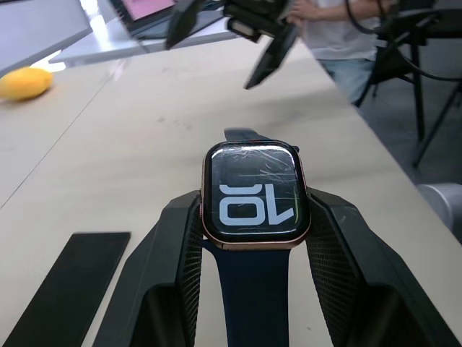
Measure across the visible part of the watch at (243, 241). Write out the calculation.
True size ≈ 3.0 cm
Opposite edges: (204, 241), (302, 241)
Size in pixels = 302 - 204 = 98 px
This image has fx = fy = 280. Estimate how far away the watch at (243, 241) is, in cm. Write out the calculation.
Distance from the camera = focal length · true size / size in pixels = 280 · 3.0 / 98 = 8.6 cm
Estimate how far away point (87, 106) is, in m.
0.497
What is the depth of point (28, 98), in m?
0.572
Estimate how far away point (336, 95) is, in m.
0.386
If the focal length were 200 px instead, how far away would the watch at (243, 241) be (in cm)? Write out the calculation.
Distance from the camera = focal length · true size / size in pixels = 200 · 3.0 / 98 = 6.1 cm
